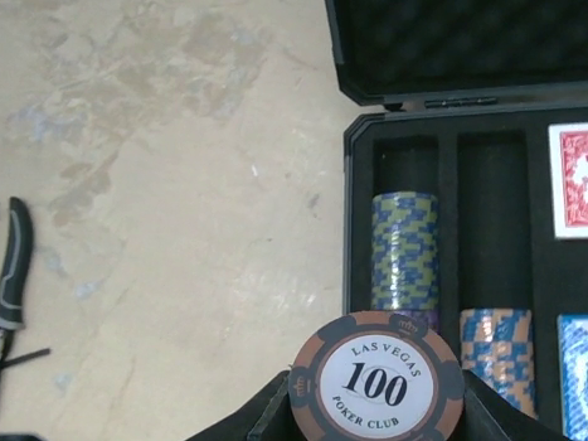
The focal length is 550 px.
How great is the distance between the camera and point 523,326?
0.271 m

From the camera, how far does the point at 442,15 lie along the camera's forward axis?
315 mm

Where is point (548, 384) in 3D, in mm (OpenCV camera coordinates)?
(135, 88, 270)

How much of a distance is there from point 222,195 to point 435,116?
17.5 centimetres

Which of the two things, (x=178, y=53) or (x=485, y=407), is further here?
(x=178, y=53)

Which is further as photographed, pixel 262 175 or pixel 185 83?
pixel 185 83

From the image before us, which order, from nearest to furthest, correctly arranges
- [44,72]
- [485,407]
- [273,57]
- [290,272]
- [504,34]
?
1. [485,407]
2. [504,34]
3. [290,272]
4. [273,57]
5. [44,72]

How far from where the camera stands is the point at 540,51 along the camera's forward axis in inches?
12.01

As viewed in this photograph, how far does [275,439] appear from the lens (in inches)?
3.47

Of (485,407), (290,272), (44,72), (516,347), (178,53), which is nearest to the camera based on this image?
(485,407)

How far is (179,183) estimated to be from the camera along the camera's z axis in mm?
438

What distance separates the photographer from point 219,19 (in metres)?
0.457

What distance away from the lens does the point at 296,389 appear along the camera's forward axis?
0.374 ft

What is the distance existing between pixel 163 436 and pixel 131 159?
0.211m

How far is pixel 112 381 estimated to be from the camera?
0.424m

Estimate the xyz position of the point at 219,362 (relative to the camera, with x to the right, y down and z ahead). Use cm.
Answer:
(-5.1, 10.0, 39.7)

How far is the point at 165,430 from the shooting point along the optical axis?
0.401m

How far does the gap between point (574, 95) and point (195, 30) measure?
0.300 meters

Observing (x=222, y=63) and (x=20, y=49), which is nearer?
(x=222, y=63)

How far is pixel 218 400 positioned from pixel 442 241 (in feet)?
0.648

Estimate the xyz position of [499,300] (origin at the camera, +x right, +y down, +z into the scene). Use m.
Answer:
(0.121, 0.047, 0.308)

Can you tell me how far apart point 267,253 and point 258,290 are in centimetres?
2.7

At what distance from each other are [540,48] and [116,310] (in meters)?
0.348
